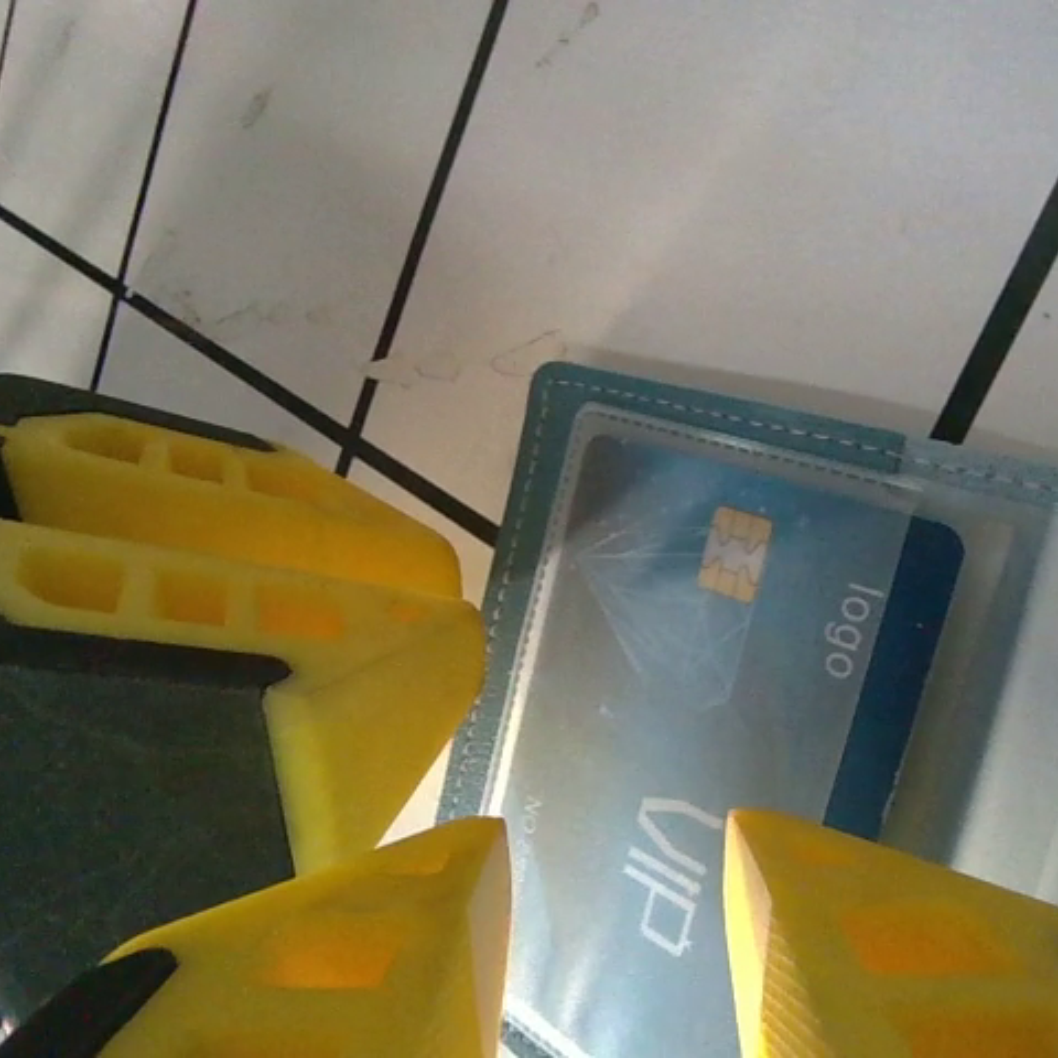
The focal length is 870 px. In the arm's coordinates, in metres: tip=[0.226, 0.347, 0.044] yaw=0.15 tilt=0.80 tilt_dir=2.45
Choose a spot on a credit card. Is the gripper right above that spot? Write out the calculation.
Credit card: pixel (774, 640)
Going straight down, the gripper lands at: (714, 817)
Error right in the picture: about 0.010 m
Error up in the picture: about 0.023 m
Picture right, in the arm's axes = (cos(yaw), sin(yaw)) = (cos(0.15), sin(0.15)) = (0.989, 0.149)
Picture up, in the arm's axes = (-sin(yaw), cos(yaw)) = (-0.149, 0.989)
Move = error right * picture right + error up * picture up = 0.010 * (0.989, 0.149) + 0.023 * (-0.149, 0.989) = (0.006, 0.024) m
Target = tip + move = (0.226, 0.347) + (0.006, 0.024) = (0.232, 0.371) m
Distance to move = sqrt(0.006^2 + 0.024^2) = 0.025 m
Lined up (within 0.02 m)? 0.025 >= 0.02, so no
